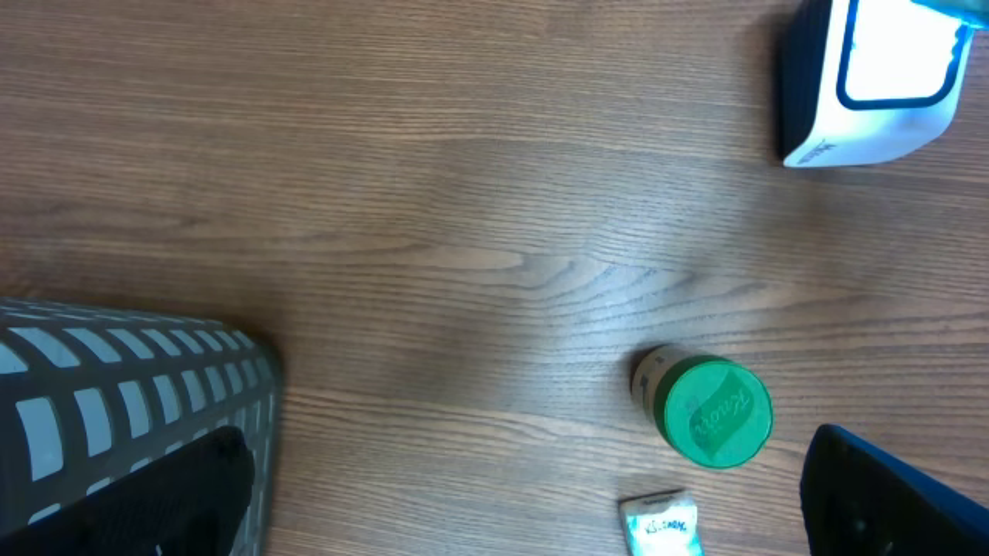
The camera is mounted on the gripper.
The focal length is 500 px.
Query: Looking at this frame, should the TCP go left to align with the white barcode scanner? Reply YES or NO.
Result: NO
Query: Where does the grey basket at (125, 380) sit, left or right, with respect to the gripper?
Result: left
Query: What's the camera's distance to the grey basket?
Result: 0.200 m
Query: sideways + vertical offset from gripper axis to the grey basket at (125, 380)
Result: left by 0.149 m, down by 0.053 m
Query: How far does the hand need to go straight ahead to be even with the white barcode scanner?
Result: 0.269 m
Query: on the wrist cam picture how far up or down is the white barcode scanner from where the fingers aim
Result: up by 0.061 m
